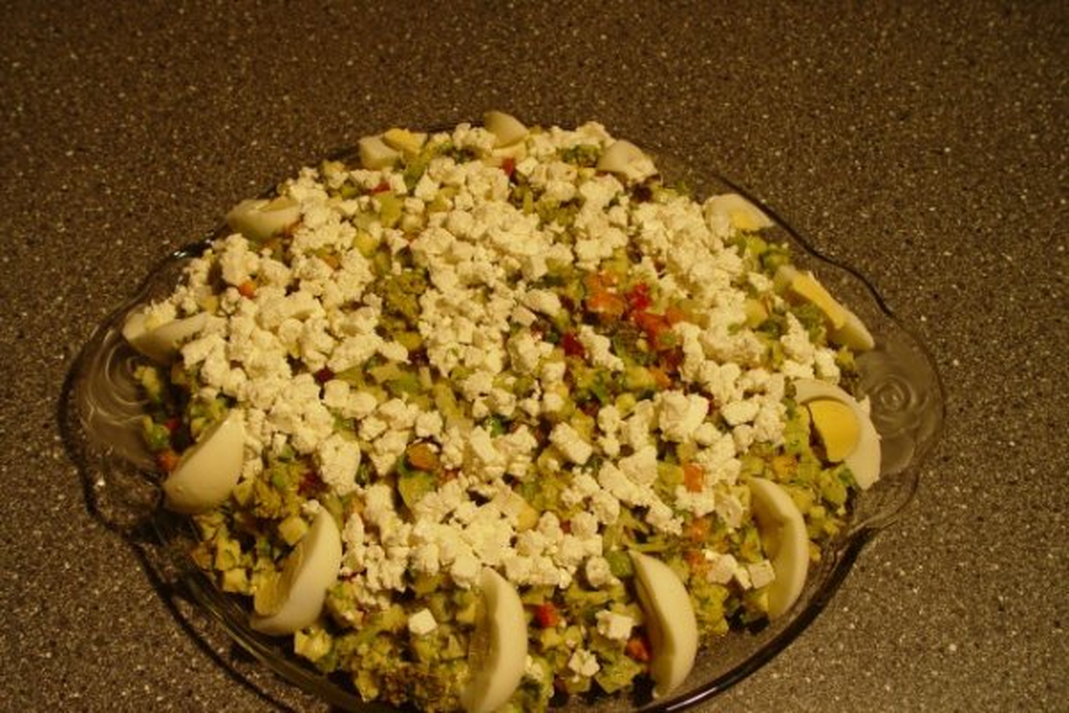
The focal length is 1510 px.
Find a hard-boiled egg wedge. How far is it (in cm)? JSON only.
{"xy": [667, 622], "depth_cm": 57.0}
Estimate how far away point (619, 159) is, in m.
0.68
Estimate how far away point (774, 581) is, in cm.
60.2
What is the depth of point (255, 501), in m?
0.59
